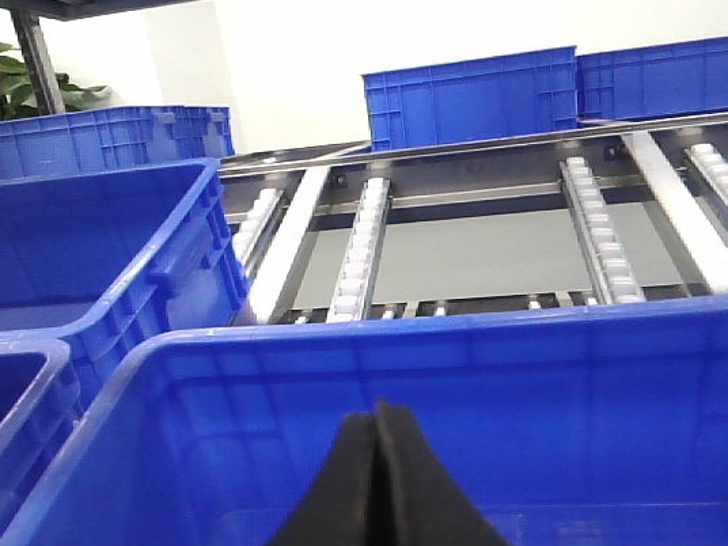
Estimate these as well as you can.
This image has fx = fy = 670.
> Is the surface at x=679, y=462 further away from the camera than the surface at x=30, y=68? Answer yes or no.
no
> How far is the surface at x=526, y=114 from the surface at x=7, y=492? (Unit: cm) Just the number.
124.3
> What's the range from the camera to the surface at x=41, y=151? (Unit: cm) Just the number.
157.1
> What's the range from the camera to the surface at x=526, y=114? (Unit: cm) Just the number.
139.7
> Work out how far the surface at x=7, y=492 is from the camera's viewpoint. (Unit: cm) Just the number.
36.7
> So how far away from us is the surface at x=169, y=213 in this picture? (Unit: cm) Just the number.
76.5
